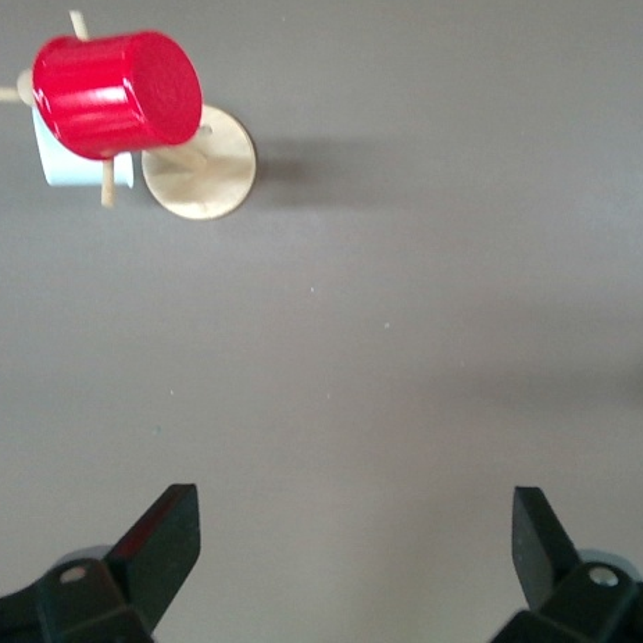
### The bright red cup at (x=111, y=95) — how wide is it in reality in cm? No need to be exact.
approximately 6 cm

